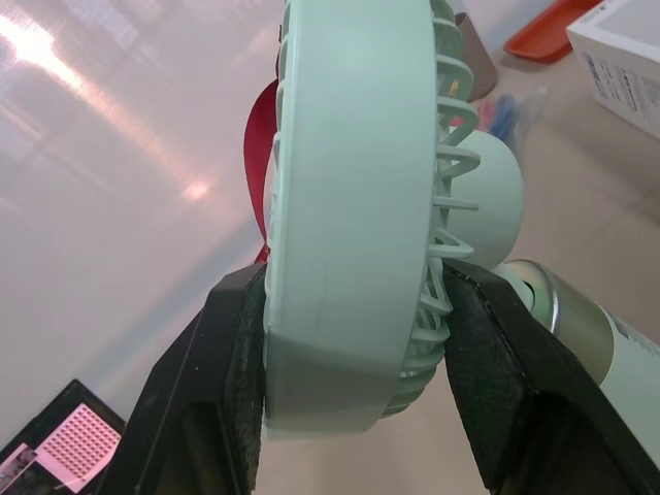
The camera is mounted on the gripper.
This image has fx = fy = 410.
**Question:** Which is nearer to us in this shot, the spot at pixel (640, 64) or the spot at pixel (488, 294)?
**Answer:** It looks like the spot at pixel (488, 294) is nearer.

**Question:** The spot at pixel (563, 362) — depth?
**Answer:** 6.1 centimeters.

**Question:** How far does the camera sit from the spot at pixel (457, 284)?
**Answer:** The spot at pixel (457, 284) sits about 8.0 centimeters away.

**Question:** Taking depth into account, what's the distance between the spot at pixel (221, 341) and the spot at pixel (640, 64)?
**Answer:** I'd say 36.1 centimeters.

